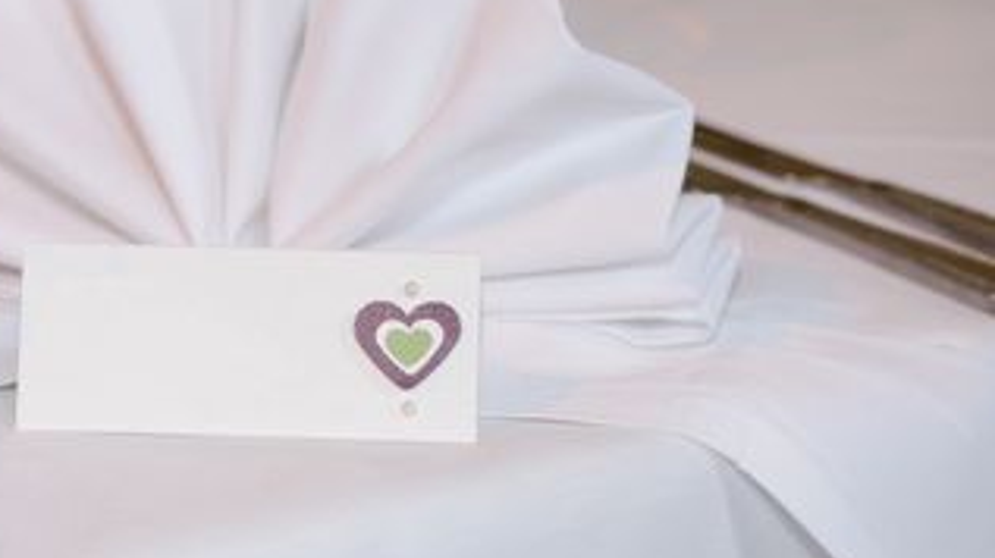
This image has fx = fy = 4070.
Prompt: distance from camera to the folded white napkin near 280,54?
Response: The folded white napkin near 280,54 sits about 1036 millimeters away.

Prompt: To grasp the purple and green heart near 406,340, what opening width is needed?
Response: My estimate is 23 millimeters.

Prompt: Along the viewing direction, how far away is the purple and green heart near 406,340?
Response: The depth is 931 millimeters.

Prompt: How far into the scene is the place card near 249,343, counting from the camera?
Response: It's roughly 936 millimeters from the lens.

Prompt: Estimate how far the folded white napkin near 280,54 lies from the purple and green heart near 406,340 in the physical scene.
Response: My estimate is 128 millimeters.

